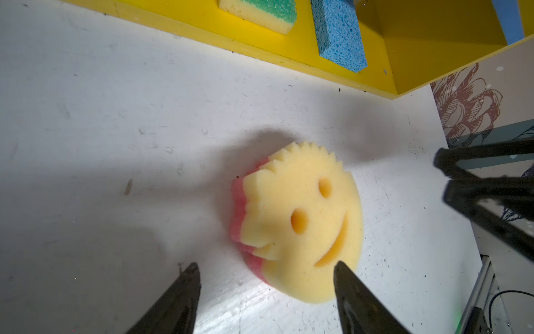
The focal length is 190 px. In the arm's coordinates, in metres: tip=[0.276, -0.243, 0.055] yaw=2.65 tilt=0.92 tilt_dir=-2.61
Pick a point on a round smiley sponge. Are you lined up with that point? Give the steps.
Round smiley sponge: pixel (297, 224)
Going straight down, the gripper lands at: (230, 256)
Offset right in the image ≈ 0.033 m
Offset up in the image ≈ 0.020 m
Image right, in the arm's axes = (cos(yaw), sin(yaw)) = (cos(2.65), sin(2.65)) = (-0.882, 0.472)
Image up, in the arm's axes = (-sin(yaw), cos(yaw)) = (-0.472, -0.882)
Move = offset right × image right + offset up × image up = 0.033 × (-0.882, 0.472) + 0.020 × (-0.472, -0.882) = (-0.039, -0.002) m
Goal = tip + move = (0.276, -0.243) + (-0.039, -0.002) = (0.237, -0.245) m
Length of the move = √((-0.039)² + (-0.002)²) = 0.039 m
Lined up (within 0.02 m)? 0.039 ≥ 0.02, so no
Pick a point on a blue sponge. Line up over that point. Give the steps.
Blue sponge: pixel (338, 34)
Going straight down, the gripper lands at: (230, 256)
Offset right in the image ≈ 0.107 m
Offset up in the image ≈ 0.217 m
Image right, in the arm's axes = (cos(yaw), sin(yaw)) = (cos(2.65), sin(2.65)) = (-0.882, 0.472)
Image up, in the arm's axes = (-sin(yaw), cos(yaw)) = (-0.472, -0.882)
Move = offset right × image right + offset up × image up = 0.107 × (-0.882, 0.472) + 0.217 × (-0.472, -0.882) = (-0.197, -0.141) m
Goal = tip + move = (0.276, -0.243) + (-0.197, -0.141) = (0.079, -0.384) m
Length of the move = √((-0.197)² + (-0.141)²) = 0.242 m
Lined up already (within 0.02 m)? 0.242 ≥ 0.02, so no
